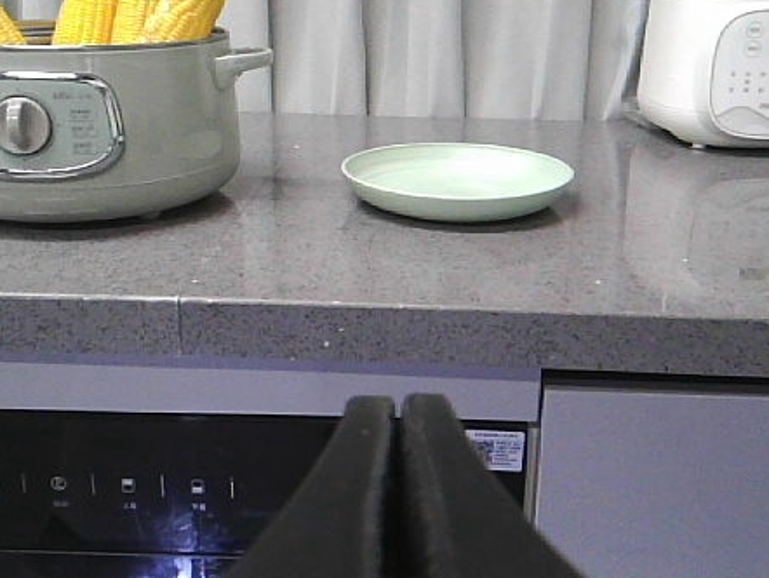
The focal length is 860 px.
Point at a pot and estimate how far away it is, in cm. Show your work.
Pixel: (35, 131)
Edges: (75, 47), (75, 220)
Size in pixels = 220 - 47 = 173 px
True size: about 12.2 cm
Depth = focal length * true size / size in pixels = 860 * 12.2 / 173 = 60.6 cm
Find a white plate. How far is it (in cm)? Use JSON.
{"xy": [432, 181], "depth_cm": 77.2}
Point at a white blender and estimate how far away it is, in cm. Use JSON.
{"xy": [750, 35], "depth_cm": 87.4}
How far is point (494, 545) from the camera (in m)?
0.080
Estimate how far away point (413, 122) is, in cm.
109.2
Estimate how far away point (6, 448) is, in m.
0.578
